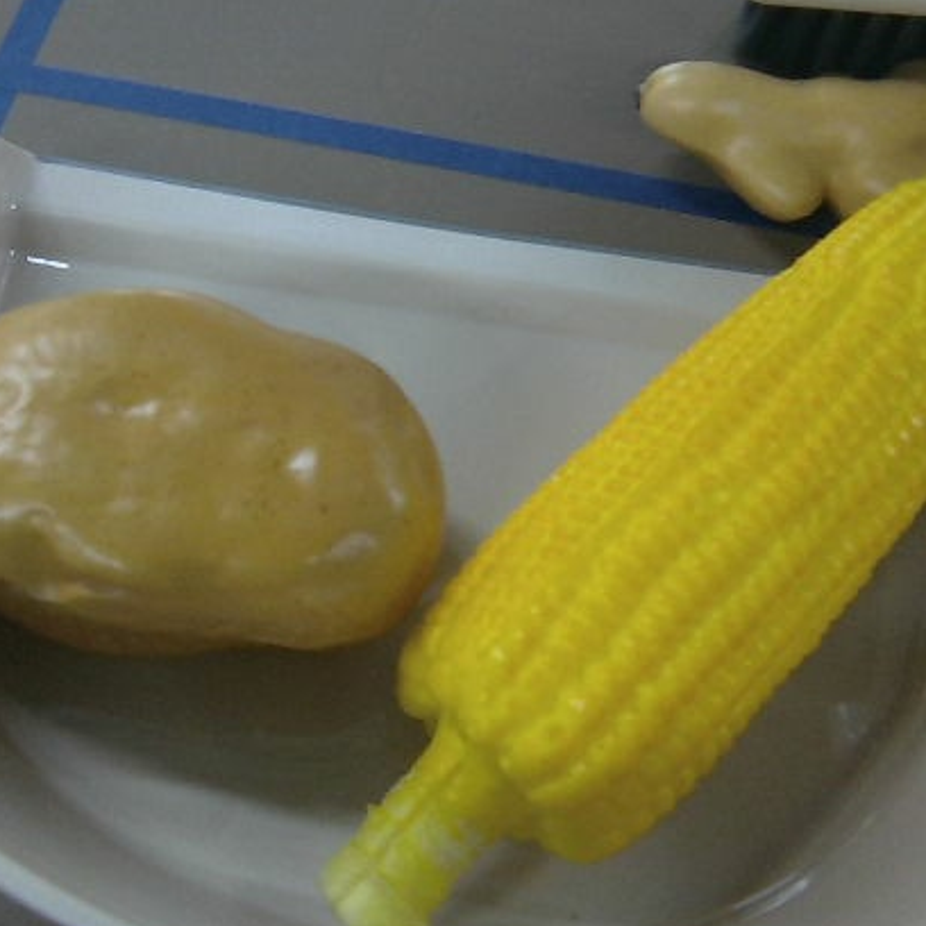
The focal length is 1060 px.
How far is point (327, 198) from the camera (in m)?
0.26
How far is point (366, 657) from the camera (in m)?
0.20
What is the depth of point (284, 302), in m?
0.24
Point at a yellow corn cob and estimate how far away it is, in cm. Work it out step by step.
Location: (616, 634)
Endpoints: (593, 441), (820, 636)
Apparent size = √((820 - 593)² + (636 - 441)²) = 299 px
True size ≈ 4.8 cm
Distance from the camera = focal length · true size / apparent size = 1060 · 4.8 / 299 = 17.0 cm
